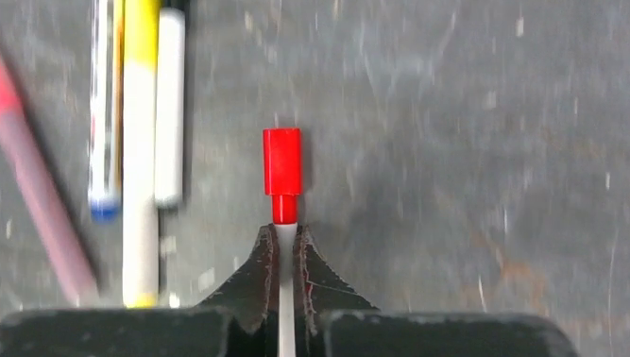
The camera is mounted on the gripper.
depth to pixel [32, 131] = 0.155 m
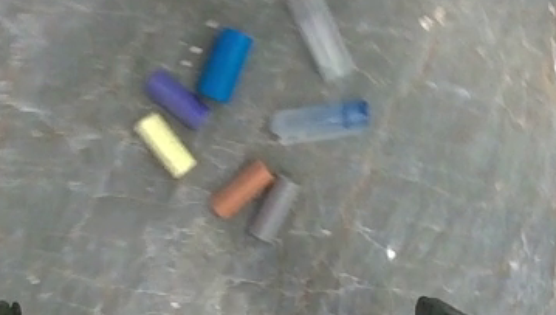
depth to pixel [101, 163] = 0.315 m
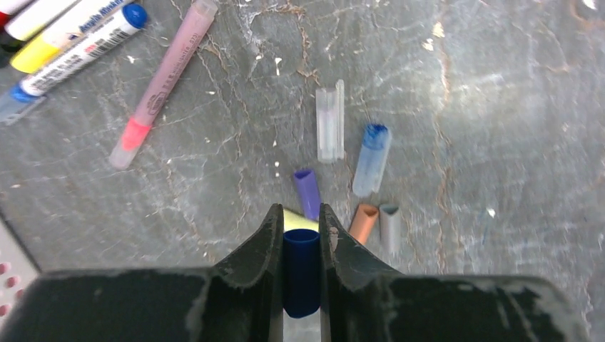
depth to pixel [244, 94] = 0.171 m
